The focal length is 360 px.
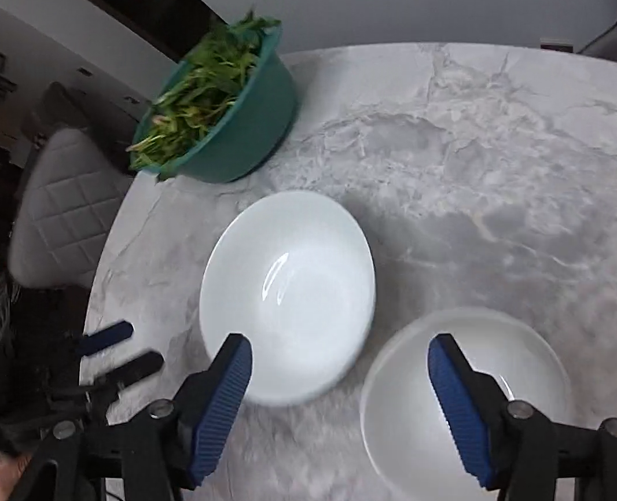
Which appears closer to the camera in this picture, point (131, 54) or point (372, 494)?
point (372, 494)

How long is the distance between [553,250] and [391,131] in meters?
0.18

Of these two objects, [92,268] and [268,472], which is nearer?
[268,472]

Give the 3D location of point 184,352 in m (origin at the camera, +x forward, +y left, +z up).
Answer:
(0.386, 0.146, -0.118)

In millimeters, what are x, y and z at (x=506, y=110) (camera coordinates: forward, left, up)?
(253, -167, 121)

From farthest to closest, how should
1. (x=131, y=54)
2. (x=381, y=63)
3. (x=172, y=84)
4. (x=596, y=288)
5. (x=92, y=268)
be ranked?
(x=131, y=54) → (x=92, y=268) → (x=172, y=84) → (x=381, y=63) → (x=596, y=288)

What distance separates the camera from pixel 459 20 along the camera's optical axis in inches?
24.50

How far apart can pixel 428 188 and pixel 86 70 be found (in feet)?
7.03

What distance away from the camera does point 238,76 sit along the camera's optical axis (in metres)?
0.36

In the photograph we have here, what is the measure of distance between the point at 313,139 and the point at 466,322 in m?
0.25

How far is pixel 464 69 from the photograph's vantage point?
284 mm

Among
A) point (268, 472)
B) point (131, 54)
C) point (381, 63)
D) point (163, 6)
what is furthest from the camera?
point (163, 6)

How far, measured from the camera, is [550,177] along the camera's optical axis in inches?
8.71

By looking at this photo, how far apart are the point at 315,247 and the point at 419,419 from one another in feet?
0.55

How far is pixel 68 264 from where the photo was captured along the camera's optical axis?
880 mm

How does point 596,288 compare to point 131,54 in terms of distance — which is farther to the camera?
point 131,54

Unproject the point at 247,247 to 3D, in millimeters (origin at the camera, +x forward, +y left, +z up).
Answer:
(310, 54, 2)

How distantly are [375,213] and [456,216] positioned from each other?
2.74 inches

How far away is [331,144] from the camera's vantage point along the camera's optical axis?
1.134 feet

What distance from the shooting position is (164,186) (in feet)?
1.65

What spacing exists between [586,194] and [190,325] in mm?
411

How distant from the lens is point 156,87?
1.85 meters

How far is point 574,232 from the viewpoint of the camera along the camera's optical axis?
0.665 feet
